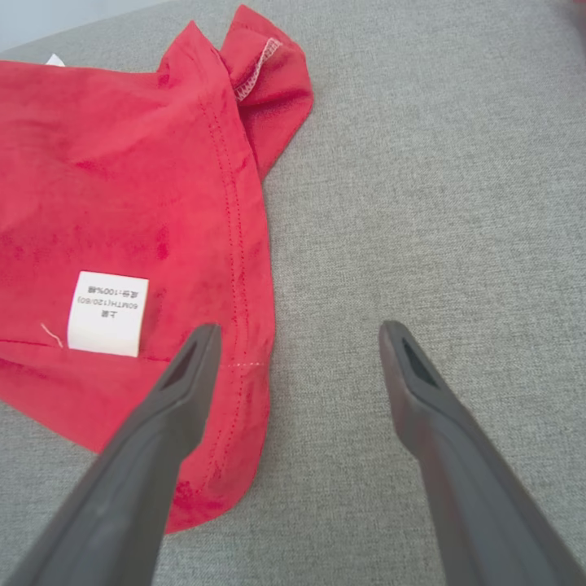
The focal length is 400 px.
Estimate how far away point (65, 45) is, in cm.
30.5
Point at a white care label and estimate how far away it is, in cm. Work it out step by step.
Pixel: (104, 324)
Edges: (101, 353), (112, 274)
Apparent size = sqrt((112 - 101)**2 + (353 - 274)**2) = 80 px
Physical size ~ 3.1 cm
Distance from the camera = focal length * physical size / apparent size = 400 * 3.1 / 80 = 15.5 cm
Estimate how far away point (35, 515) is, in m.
0.16
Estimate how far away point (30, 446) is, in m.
0.17
